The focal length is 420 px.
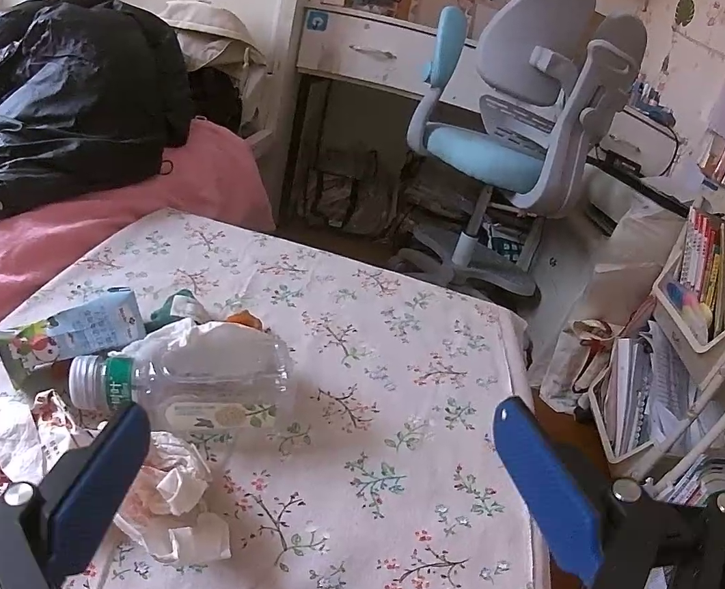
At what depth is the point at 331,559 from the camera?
0.226 meters

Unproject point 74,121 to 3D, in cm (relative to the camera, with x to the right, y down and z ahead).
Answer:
(-40.3, -24.8, 45.8)

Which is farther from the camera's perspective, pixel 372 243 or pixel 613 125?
pixel 372 243

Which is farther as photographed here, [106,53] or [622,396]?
[622,396]

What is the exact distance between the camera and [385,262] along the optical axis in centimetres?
146.2

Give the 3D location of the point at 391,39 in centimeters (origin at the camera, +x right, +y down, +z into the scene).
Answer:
(9.5, -70.2, 101.3)

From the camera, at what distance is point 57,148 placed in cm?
41.5

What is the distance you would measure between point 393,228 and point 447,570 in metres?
1.366

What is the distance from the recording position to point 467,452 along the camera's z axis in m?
0.325

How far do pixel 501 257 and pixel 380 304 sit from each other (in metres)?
0.949

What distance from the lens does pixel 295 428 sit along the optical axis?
31.0 cm

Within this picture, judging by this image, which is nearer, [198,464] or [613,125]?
[198,464]

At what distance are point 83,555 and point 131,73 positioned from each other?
2.255 feet

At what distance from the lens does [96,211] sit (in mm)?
442

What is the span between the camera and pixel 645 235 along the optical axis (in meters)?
0.787

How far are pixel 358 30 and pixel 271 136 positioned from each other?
39.7 centimetres

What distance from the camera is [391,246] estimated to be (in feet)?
5.028

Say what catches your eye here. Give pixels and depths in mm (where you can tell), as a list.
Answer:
- crushed clear plastic bottle [198, 380]
- floral table [389, 376]: 383 mm
- blue desk chair [512, 136]: 808 mm
- blue juice carton [75, 339]: 259 mm
